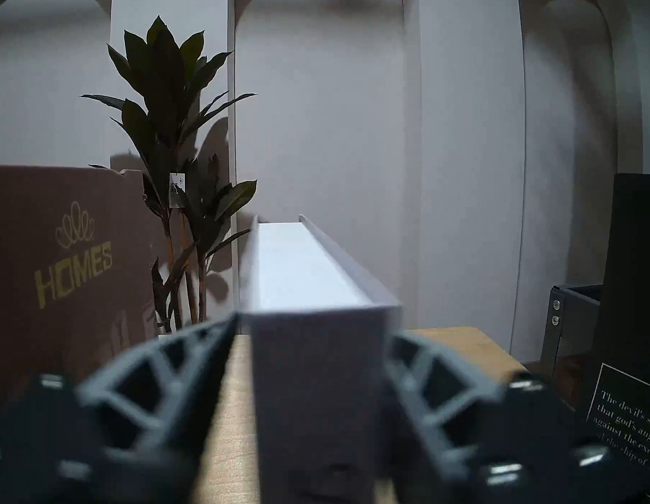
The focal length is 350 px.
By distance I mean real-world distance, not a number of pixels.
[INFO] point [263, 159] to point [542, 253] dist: 1.5 meters.
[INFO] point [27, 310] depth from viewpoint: 0.1 meters.
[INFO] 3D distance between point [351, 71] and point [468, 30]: 0.5 meters.
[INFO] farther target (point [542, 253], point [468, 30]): Point [542, 253].
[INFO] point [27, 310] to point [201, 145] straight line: 1.4 meters.
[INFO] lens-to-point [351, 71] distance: 1.5 meters.
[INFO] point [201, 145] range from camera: 1.3 meters.
